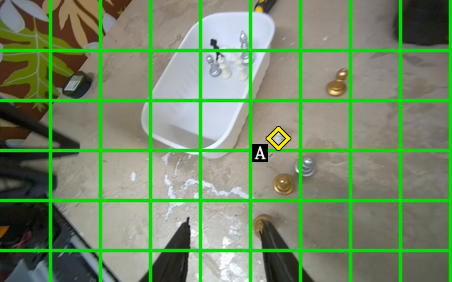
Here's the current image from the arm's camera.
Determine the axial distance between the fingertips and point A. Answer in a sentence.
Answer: The forward distance from the fingertips along the tool axis to point A is 6 inches.
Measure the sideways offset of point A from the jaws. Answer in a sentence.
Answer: The lateral offset of point A from the gripper fingertips is 3 inches right.
